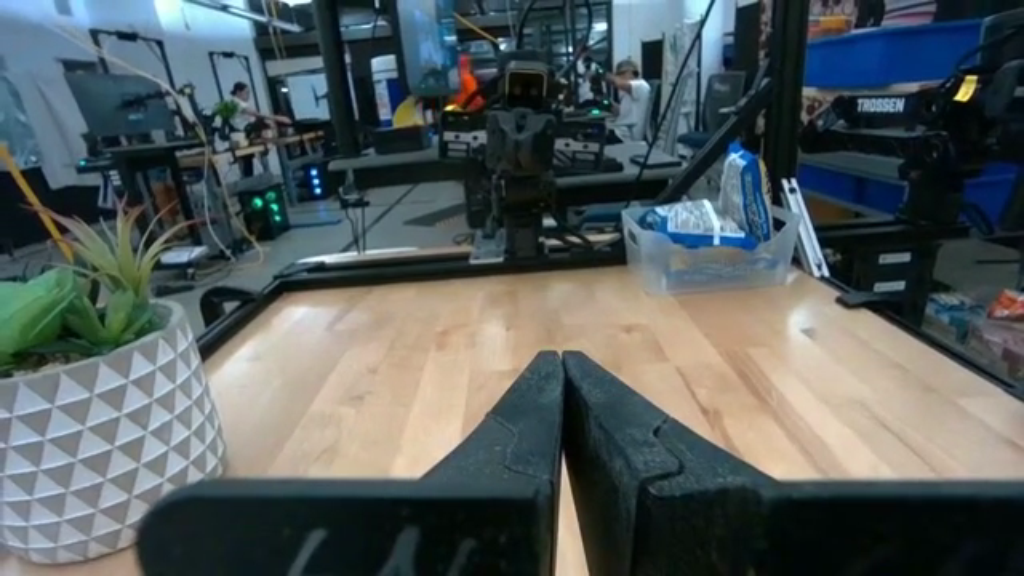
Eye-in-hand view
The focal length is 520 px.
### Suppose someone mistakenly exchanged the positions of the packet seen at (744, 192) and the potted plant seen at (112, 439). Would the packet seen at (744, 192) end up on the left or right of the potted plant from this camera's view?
Left

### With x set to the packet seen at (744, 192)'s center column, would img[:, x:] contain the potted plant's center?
No

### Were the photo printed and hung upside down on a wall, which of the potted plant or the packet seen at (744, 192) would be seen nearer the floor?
The packet

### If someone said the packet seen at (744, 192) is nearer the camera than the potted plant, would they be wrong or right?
Wrong

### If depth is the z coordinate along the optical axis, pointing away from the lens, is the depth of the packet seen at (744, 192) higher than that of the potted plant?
Yes

